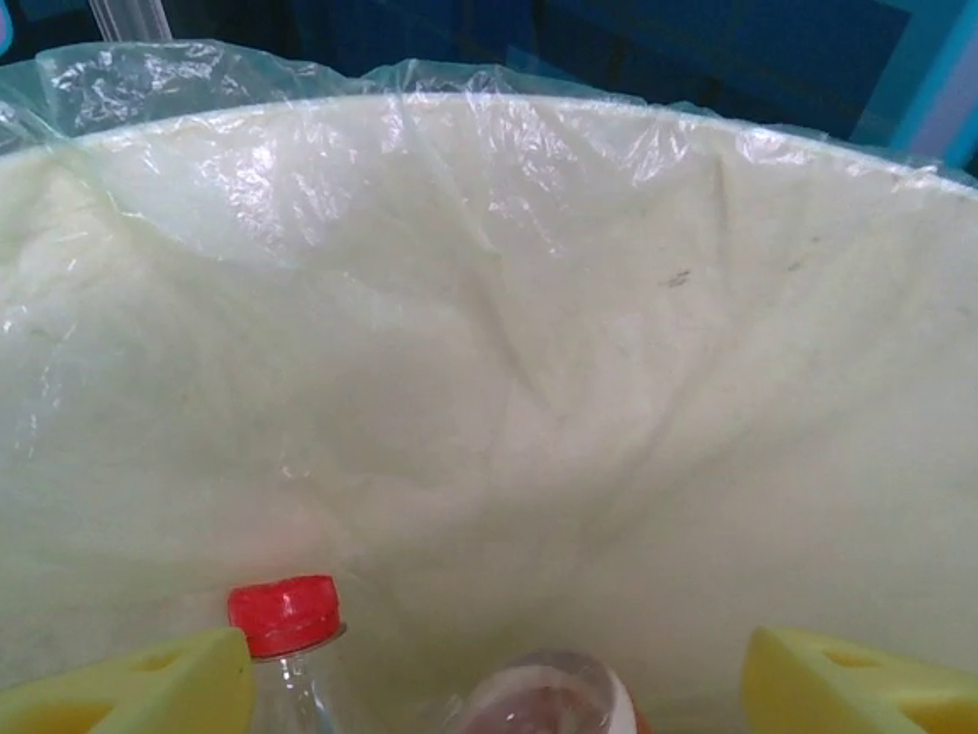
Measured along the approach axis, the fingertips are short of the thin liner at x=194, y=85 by 0.045 metres.
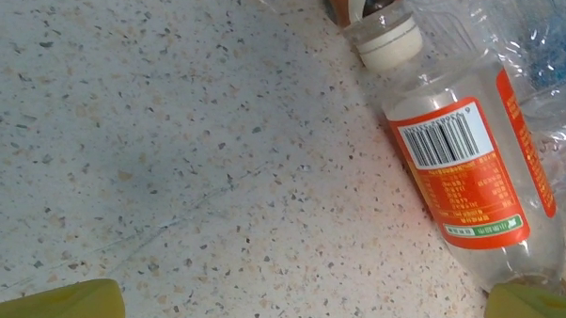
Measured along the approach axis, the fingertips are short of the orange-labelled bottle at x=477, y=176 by 0.077 metres.
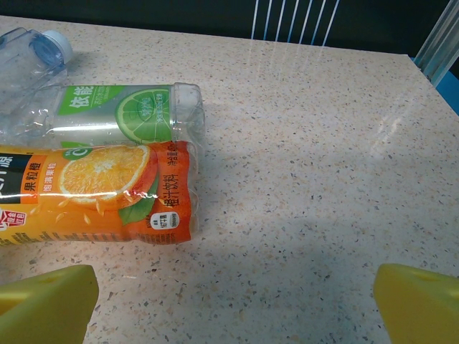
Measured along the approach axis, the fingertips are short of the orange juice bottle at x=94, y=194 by 0.055 metres.
